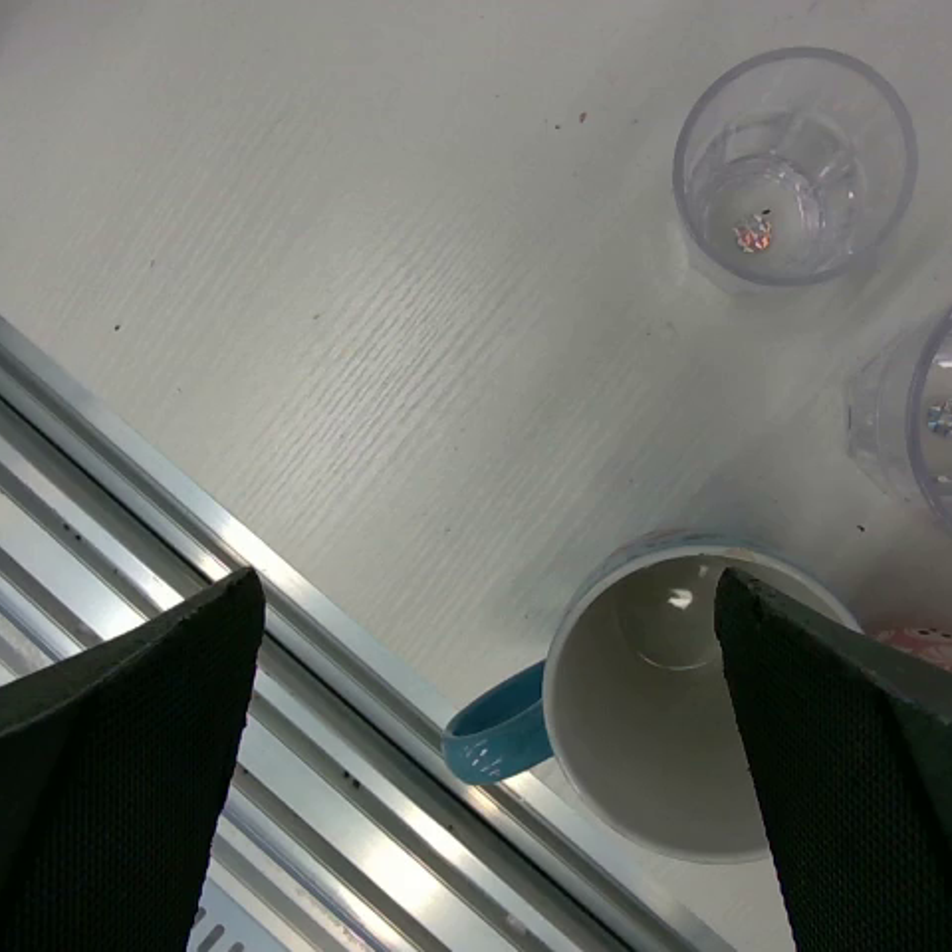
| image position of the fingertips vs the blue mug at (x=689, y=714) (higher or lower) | higher |
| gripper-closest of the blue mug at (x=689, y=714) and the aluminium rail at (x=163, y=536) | the blue mug |
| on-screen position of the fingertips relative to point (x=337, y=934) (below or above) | above |
